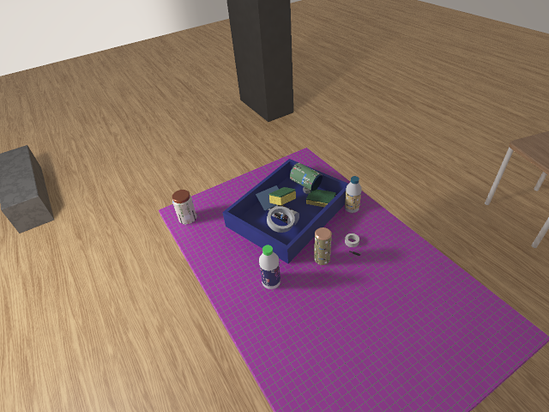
- straight-line distance the bottle seen at (269, 268) to the can seen at (322, 245): 0.19 meters
- the surface at (375, 192) range from camera: 2.52 meters
- distance from the jar seen at (184, 207) to the surface at (242, 157): 1.61 meters
- range the surface at (544, 276) to the surface at (481, 343): 1.27 meters
- camera-nearest of the can seen at (322, 245) and the surface at (242, 157): the can seen at (322, 245)
